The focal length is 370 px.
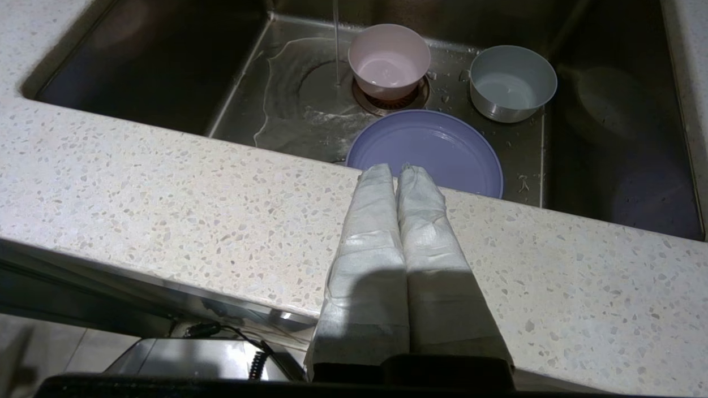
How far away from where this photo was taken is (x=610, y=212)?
350 millimetres

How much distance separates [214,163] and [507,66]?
1.613 feet

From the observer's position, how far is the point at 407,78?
56.8 cm

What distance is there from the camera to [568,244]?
0.21 metres

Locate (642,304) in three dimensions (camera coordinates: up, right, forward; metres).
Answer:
(-0.059, 0.162, 0.199)

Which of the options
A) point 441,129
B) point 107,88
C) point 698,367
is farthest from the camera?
point 441,129

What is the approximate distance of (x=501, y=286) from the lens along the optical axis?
0.664ft

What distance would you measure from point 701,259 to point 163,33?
53.2cm

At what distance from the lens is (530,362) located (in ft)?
0.61

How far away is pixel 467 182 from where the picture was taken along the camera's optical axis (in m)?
0.48

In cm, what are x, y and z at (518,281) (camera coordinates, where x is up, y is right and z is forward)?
(-4.7, 9.3, 20.4)

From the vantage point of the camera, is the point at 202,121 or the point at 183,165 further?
the point at 202,121

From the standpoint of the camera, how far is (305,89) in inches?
23.17

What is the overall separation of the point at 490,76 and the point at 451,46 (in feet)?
0.31

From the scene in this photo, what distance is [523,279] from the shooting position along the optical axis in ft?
0.67

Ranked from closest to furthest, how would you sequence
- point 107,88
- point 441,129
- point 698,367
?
point 698,367
point 107,88
point 441,129

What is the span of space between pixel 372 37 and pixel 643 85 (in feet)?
1.21

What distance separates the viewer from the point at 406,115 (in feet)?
1.68

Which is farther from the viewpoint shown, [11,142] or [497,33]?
[497,33]

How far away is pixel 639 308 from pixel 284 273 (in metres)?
0.20

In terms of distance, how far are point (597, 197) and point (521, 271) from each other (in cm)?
24.2

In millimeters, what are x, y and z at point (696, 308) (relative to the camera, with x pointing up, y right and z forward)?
(-61, 189, 196)

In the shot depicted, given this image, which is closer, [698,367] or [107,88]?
[698,367]
